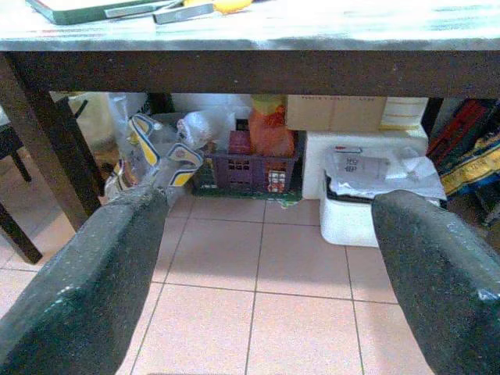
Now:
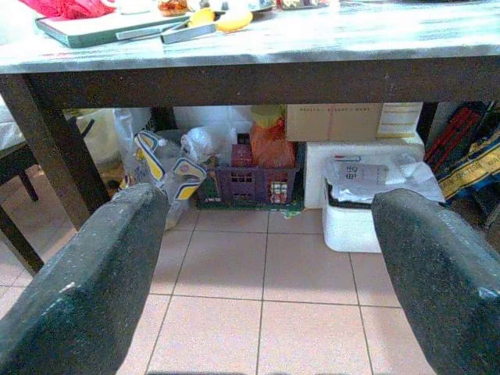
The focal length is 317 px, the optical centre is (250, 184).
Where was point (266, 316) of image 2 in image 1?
[258, 308]
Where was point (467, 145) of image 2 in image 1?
[472, 141]
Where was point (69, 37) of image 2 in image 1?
[54, 13]
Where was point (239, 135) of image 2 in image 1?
[238, 121]
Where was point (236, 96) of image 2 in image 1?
[234, 84]
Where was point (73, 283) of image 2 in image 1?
on the gripper
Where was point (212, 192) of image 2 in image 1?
[208, 179]
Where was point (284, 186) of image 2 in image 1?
[282, 175]
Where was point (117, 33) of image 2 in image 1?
[106, 10]
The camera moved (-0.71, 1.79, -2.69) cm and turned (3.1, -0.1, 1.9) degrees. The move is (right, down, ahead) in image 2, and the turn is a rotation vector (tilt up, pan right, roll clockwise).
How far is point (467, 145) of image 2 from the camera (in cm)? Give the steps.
In image 1: (472, 141)
Lens distortion: small
Corrected for the turn = (472, 141) rotated by (-3.1, 0.1, -1.9) degrees = (470, 151)
Disparity in y = 151 - 145 = 6 px, too small to triangulate
Depth ~ 114.6 cm
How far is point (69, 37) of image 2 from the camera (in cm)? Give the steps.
In image 1: (54, 13)
Lens distortion: small
Corrected for the turn = (54, 13) rotated by (-3.1, 0.1, -1.9) degrees = (55, 41)
Disparity in x = 55 - 69 = -14 px
Pixels from centre = 55 - 250 = -195 px
Depth = (focal length * move right - pixels from centre * move ahead) / disparity = (317 * (-0.71) - (-195) * (-2.69)) / (-14) = (-225.07 - 524.55) / (-14) = -749.62 / (-14) = 53.5 cm
